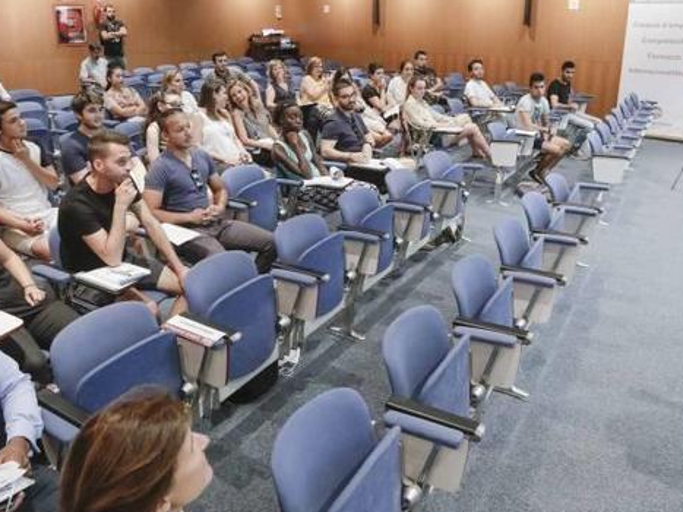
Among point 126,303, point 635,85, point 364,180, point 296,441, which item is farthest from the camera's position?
point 635,85

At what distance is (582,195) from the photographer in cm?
534

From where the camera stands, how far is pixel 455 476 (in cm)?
218

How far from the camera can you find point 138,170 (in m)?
4.80

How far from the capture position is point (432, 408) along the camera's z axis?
2.18 meters

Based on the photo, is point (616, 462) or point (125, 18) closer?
point (616, 462)

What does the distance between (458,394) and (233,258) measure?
127 cm

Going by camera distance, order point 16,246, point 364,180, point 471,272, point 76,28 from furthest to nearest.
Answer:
point 76,28 > point 364,180 > point 16,246 > point 471,272

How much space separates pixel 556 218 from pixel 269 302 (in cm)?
224

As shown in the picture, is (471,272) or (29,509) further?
(471,272)

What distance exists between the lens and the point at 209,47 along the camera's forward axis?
15784 millimetres

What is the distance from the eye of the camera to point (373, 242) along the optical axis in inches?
148

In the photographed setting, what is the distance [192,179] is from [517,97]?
8135mm

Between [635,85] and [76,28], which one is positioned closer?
[635,85]

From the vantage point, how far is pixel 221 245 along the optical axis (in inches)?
159

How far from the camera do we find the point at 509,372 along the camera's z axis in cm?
278

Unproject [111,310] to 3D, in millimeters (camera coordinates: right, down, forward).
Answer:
(-913, 213, 2432)

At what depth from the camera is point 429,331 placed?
8.26ft

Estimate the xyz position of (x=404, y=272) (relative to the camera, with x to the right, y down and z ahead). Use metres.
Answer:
(0.51, 0.13, 4.95)

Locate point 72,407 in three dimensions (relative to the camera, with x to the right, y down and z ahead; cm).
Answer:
(-93, 52, 215)

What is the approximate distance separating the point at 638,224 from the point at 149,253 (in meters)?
4.87

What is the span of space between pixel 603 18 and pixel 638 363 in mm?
9239

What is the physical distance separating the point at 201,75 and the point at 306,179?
736cm
